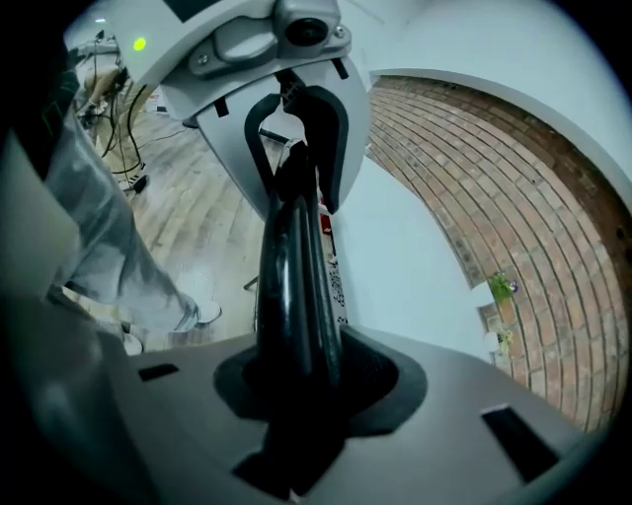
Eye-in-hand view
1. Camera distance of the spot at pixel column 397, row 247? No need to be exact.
Approximately 0.20 m
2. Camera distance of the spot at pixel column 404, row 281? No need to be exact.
Approximately 0.17 m
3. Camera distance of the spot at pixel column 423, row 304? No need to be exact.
Approximately 0.16 m
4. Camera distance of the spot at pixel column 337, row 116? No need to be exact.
Approximately 0.08 m
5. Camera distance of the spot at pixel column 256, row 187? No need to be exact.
Approximately 0.10 m
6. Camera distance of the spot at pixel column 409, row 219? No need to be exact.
Approximately 0.32 m
